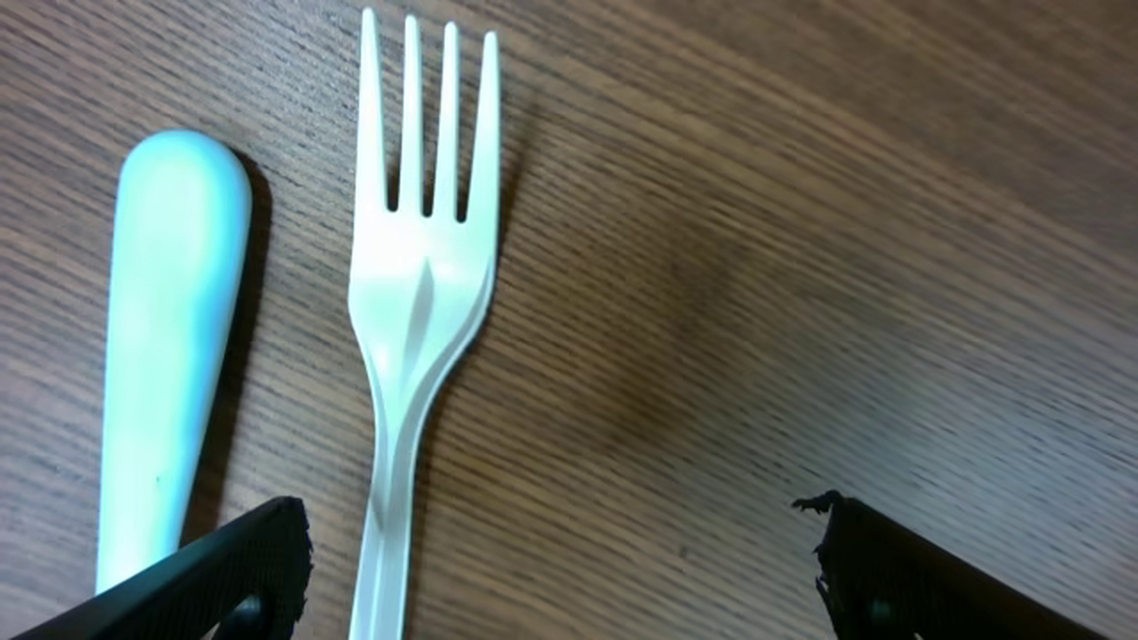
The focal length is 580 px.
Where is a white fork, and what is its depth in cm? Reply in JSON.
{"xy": [424, 256], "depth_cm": 11.2}
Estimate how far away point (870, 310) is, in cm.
12.3
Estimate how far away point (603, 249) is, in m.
0.117
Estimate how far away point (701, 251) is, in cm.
11.8
